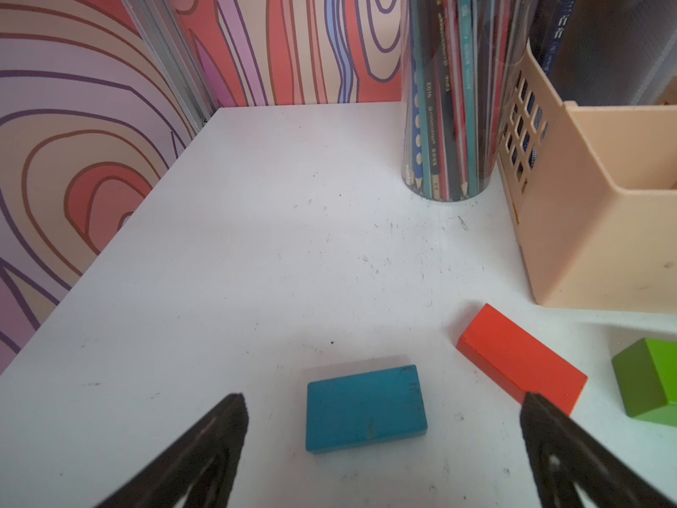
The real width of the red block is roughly 3.1 centimetres.
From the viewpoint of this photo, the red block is 15.6 centimetres away.
